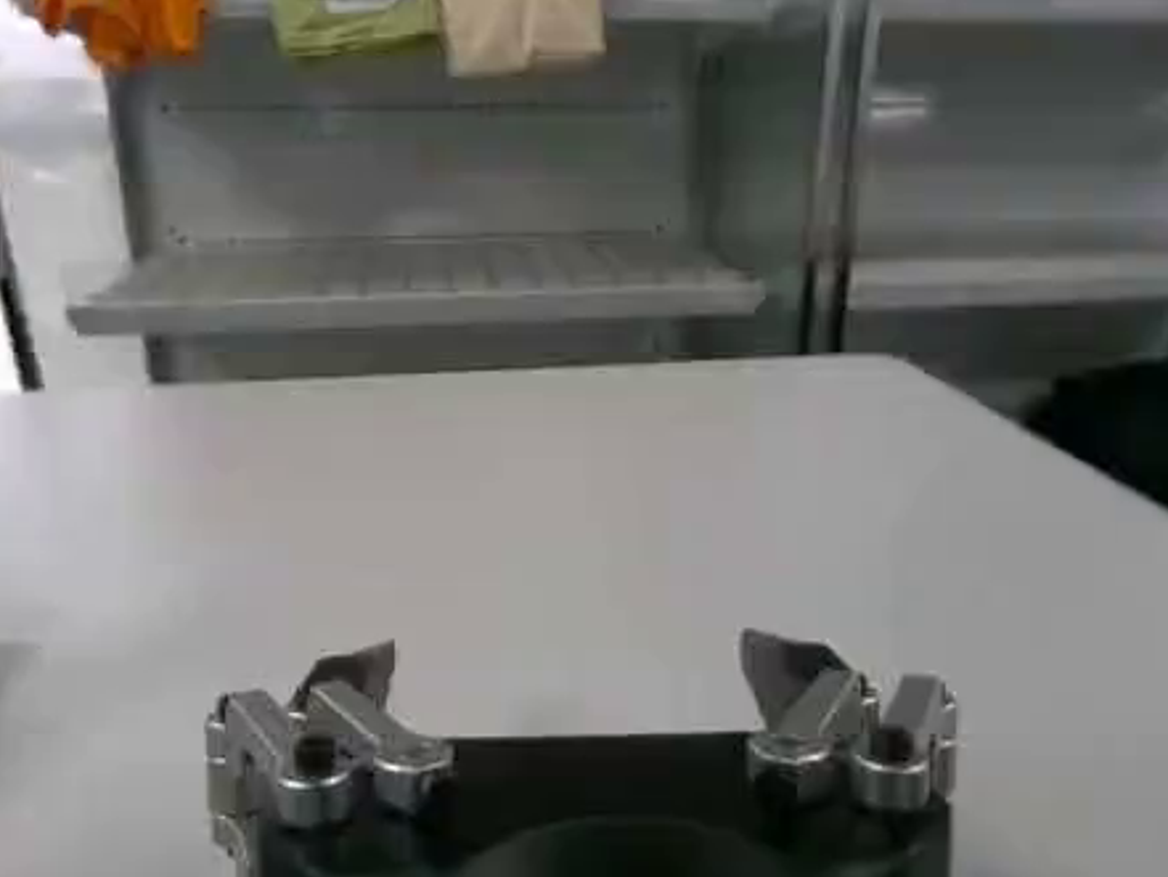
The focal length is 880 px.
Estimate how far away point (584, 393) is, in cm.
59.4
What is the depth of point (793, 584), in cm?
36.5
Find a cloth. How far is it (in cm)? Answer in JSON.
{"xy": [523, 17], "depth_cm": 102.8}
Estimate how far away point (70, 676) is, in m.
0.309
